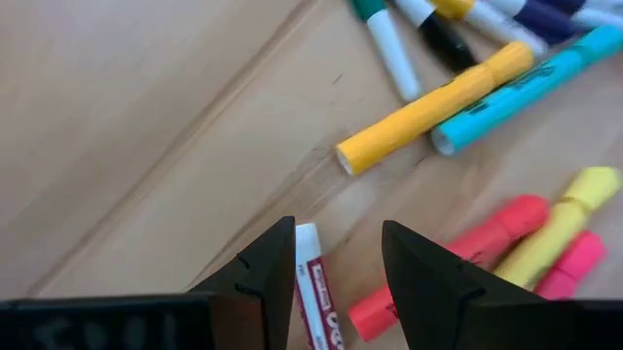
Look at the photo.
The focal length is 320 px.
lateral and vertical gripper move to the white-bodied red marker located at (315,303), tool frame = 0.9 centimetres left and 4.9 centimetres down
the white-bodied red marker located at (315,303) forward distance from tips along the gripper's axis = 2.0 centimetres
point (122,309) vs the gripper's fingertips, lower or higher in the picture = lower
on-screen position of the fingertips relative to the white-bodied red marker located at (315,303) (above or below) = above
